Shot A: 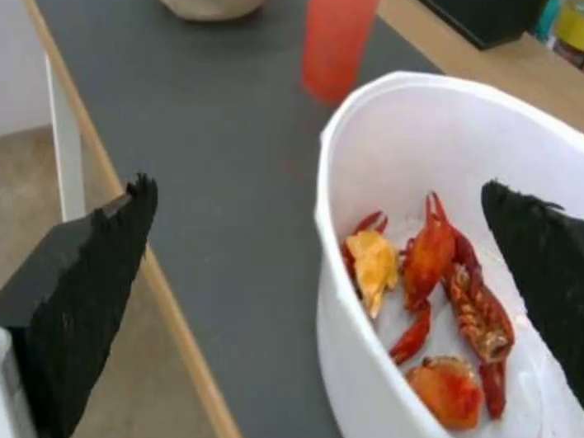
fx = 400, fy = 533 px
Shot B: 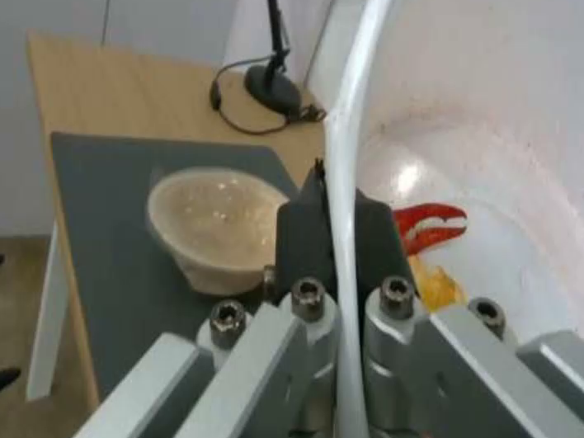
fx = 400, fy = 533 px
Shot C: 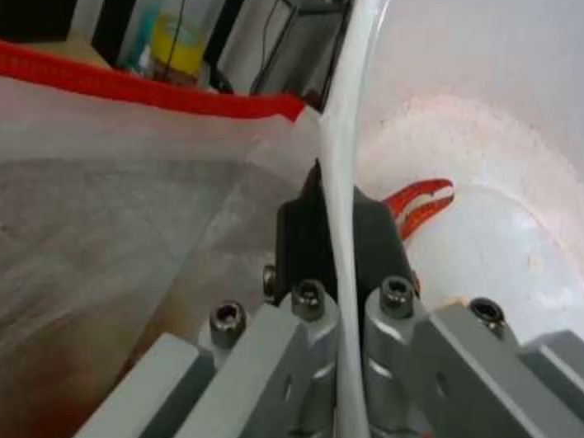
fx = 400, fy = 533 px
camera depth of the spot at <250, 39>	1602 mm
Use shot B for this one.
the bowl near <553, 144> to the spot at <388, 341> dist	170 mm
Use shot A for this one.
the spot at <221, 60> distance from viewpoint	421 mm
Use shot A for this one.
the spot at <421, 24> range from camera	595 mm
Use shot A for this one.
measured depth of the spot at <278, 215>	317 mm
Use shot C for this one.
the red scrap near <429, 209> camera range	199 mm
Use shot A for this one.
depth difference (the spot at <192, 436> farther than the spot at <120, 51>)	571 mm
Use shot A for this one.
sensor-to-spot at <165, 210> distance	297 mm
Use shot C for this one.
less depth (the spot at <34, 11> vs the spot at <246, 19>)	The spot at <34, 11>
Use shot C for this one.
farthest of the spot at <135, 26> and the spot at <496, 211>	The spot at <135, 26>
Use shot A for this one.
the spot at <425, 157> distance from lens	298 mm
